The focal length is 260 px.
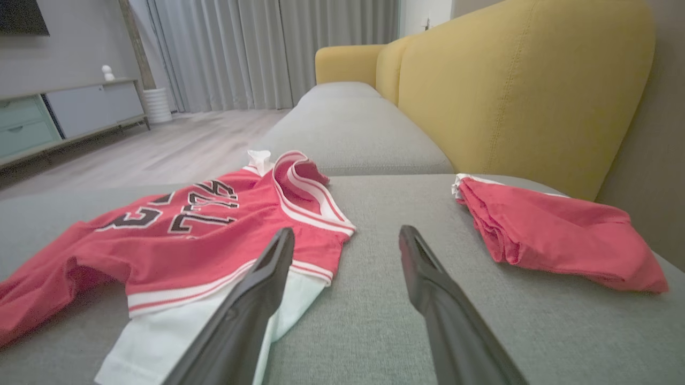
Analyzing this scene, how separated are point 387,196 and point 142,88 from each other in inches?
123.66

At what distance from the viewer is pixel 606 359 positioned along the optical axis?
17.5 cm

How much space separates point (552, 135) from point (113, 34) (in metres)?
3.602

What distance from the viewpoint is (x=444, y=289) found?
0.074m

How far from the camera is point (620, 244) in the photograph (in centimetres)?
23.3

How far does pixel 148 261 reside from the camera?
213 millimetres

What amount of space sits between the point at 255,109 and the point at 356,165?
3.256m

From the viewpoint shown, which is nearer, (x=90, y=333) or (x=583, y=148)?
(x=90, y=333)

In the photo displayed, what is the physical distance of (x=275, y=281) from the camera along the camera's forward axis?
83mm

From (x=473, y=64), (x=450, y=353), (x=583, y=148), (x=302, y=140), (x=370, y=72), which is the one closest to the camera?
(x=450, y=353)

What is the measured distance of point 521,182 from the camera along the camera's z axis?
44.5cm

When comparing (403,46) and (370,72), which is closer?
(403,46)

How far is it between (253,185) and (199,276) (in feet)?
0.657

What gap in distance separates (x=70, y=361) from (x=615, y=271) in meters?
0.421

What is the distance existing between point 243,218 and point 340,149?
0.427 m

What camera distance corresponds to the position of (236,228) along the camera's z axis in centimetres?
27.3

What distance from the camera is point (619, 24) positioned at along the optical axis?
0.420 metres

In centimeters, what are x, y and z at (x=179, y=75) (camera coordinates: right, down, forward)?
(-206.0, -174.5, 323.4)

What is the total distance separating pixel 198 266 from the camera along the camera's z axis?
0.232 m

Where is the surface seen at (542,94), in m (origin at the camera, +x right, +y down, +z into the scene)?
(0.374, -0.226, 0.483)

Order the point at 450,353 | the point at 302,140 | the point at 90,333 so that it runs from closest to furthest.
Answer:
1. the point at 450,353
2. the point at 90,333
3. the point at 302,140

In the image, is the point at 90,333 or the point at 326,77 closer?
the point at 90,333

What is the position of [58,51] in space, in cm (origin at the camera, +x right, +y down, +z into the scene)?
(-225.7, -129.2, 192.6)
